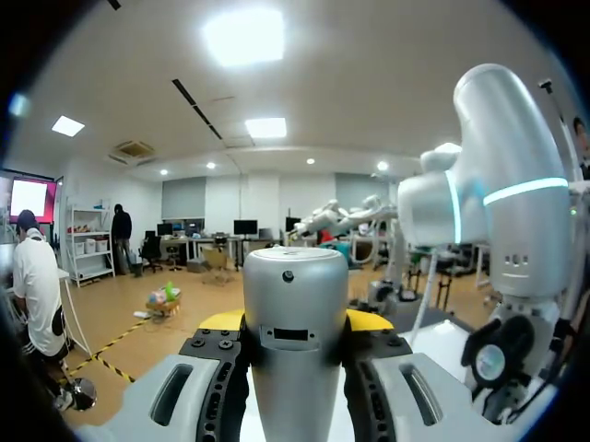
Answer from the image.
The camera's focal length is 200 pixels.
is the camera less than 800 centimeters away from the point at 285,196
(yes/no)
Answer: yes
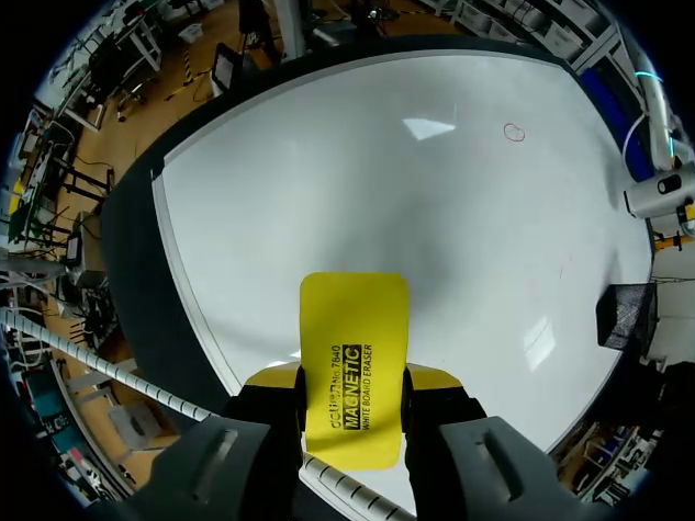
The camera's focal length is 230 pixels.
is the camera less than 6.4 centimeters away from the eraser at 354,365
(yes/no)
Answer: no
